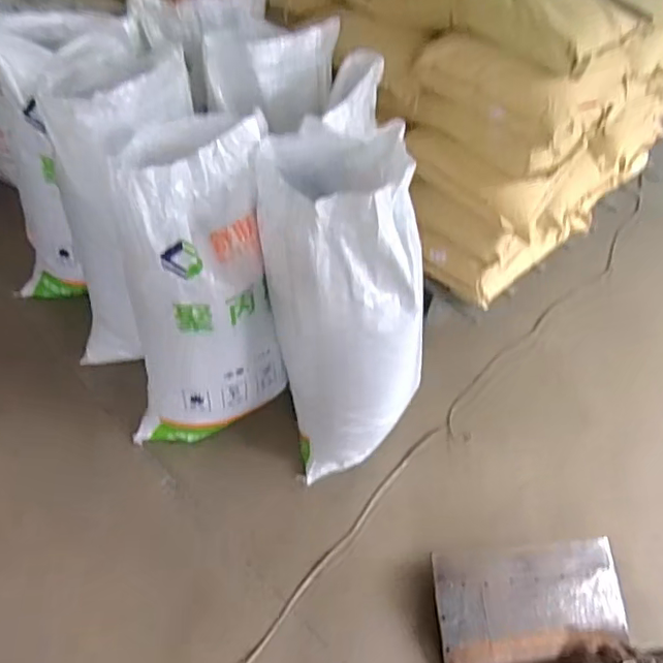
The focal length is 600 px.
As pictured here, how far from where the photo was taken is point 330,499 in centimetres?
151.3

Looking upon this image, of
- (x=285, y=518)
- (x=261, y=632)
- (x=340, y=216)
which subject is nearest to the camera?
(x=340, y=216)

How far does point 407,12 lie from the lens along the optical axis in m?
1.54

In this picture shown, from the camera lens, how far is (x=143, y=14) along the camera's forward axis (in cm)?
153.2

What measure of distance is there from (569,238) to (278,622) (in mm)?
1453

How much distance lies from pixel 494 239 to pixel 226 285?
80.9 cm

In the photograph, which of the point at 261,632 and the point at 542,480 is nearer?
the point at 261,632

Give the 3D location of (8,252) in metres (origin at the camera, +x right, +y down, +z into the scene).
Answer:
(-0.978, -0.239, 1.803)

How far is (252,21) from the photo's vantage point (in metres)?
1.62

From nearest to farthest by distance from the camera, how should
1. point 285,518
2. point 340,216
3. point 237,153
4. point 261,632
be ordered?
point 340,216, point 237,153, point 261,632, point 285,518

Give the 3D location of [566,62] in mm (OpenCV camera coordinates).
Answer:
(540, -618, 1368)

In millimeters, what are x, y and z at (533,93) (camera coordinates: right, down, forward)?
(481, -567, 1418)

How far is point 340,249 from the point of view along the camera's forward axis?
1.13m

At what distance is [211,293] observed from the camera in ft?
4.01

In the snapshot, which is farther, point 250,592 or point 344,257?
point 250,592

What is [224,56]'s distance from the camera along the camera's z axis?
1398 mm

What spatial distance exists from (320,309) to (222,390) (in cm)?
35.8

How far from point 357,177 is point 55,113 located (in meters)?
0.63

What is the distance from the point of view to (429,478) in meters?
1.53

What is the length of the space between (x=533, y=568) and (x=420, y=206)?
39.33 inches

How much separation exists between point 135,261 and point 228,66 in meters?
0.56

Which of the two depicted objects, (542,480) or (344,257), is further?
(542,480)

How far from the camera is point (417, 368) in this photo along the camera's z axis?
1.49 metres
